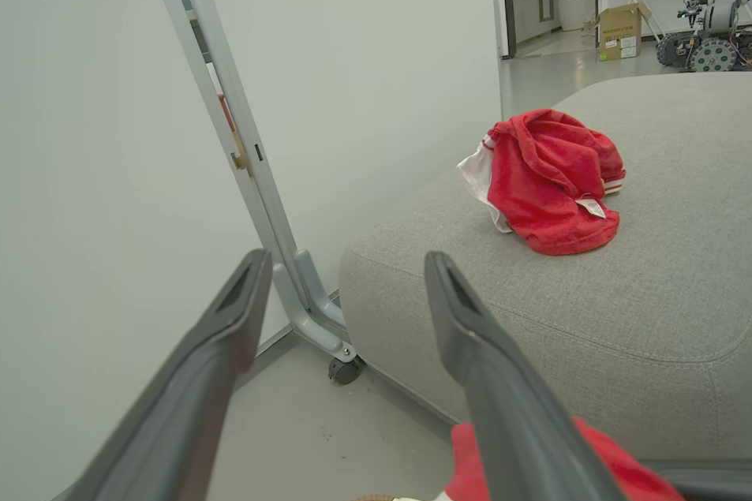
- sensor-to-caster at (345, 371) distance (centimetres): 81.8
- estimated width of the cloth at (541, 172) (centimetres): 18.6
